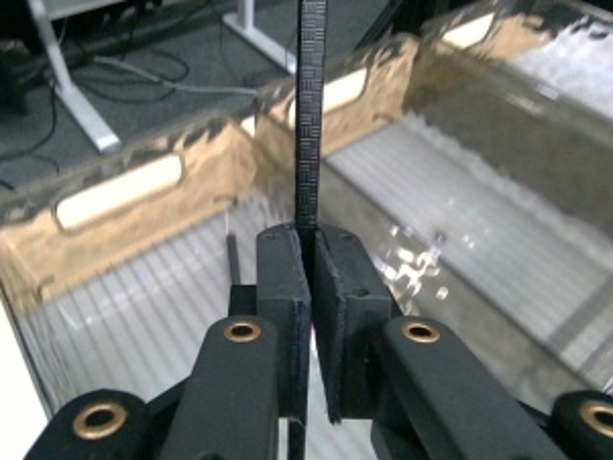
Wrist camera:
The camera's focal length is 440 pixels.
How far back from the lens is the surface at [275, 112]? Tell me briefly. Relative to the camera, the surface at [275, 112] sits at a depth of 0.303 metres.
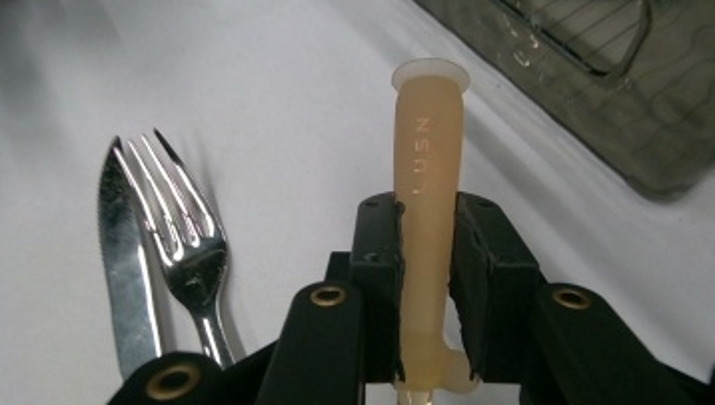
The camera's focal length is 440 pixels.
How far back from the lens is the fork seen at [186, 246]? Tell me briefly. Relative to the camera, the fork seen at [186, 246] sits at a depth of 0.157 metres.
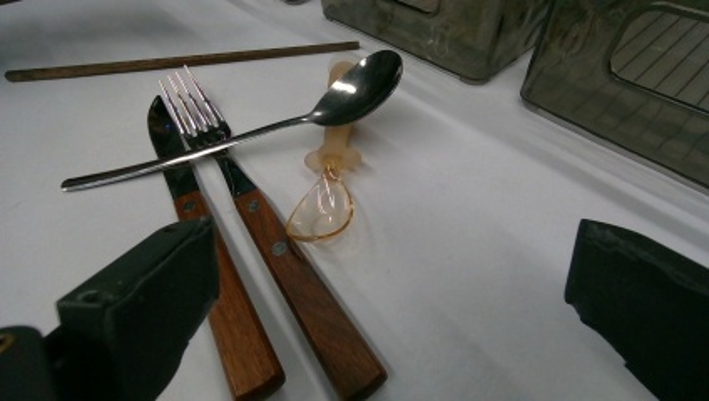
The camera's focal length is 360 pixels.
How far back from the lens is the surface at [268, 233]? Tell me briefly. Relative to the camera, the surface at [268, 233] sits at a depth of 0.149 metres.
